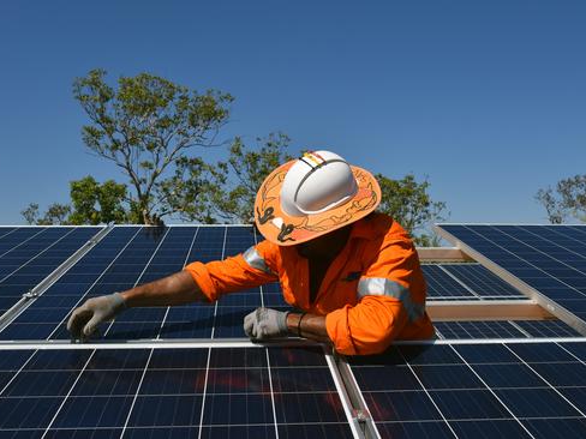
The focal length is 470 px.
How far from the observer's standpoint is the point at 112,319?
428cm

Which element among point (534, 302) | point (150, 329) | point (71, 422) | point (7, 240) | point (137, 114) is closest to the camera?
point (71, 422)

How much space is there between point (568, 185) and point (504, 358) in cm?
4676

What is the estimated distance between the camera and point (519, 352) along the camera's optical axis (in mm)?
3903

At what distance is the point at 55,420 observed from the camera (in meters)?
2.97

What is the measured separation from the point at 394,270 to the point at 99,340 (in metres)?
2.54

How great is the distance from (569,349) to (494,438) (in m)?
1.59

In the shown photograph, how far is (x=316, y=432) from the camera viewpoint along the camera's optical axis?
2.88 m

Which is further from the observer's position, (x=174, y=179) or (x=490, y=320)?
(x=174, y=179)

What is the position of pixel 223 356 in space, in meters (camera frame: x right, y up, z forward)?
(-0.55, -1.09, 3.76)

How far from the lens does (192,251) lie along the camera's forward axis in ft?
23.0

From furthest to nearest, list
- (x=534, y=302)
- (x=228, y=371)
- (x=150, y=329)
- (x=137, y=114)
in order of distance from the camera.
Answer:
1. (x=137, y=114)
2. (x=534, y=302)
3. (x=150, y=329)
4. (x=228, y=371)

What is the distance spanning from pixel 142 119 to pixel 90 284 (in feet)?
76.8

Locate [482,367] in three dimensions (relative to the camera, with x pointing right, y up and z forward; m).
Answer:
(1.46, -1.15, 3.64)

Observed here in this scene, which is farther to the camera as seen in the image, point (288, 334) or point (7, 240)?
point (7, 240)

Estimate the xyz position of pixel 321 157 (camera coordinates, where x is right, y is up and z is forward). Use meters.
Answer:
(0.23, 0.50, 3.80)

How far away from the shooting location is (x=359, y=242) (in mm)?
3801

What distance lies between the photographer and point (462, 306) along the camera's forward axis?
6.22m

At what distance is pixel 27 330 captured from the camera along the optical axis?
4.26 metres

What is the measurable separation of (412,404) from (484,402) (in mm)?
513

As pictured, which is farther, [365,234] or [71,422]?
[365,234]

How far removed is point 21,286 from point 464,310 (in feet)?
17.9

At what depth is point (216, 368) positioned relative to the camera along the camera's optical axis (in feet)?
11.7
